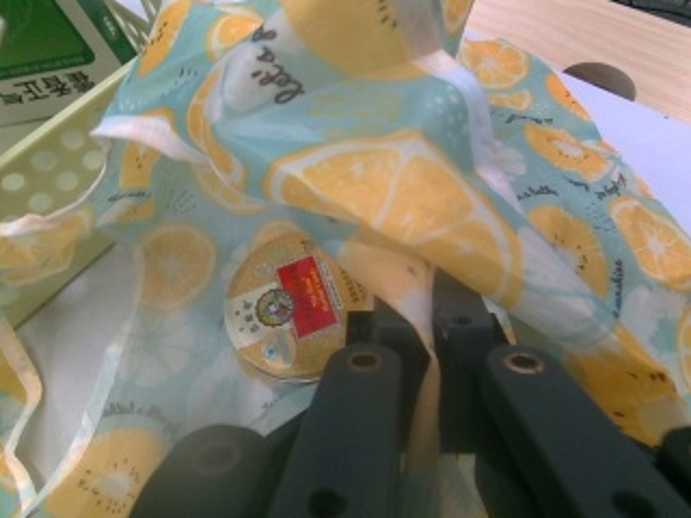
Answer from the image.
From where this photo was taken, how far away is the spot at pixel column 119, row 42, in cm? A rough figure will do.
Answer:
It's roughly 28 centimeters from the lens.
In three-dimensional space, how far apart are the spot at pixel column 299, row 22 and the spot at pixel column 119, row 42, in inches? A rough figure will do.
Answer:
Roughly 10 inches in a straight line.
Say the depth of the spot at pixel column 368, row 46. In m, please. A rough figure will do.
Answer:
It's roughly 0.10 meters from the lens.
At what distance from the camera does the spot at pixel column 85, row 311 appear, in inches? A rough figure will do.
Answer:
Maybe 10 inches.
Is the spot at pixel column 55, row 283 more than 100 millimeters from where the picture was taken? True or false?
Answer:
True
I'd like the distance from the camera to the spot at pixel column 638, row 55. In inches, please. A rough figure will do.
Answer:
Roughly 12 inches.
